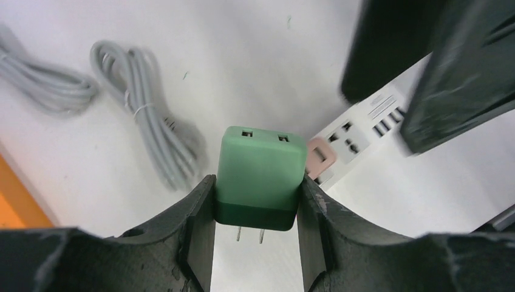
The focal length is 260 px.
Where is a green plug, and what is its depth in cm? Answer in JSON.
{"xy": [262, 164], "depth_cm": 11.7}
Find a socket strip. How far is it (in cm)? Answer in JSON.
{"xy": [364, 129], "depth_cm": 26.2}
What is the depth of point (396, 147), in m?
0.29
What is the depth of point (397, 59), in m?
0.13
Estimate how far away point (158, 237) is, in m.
0.07
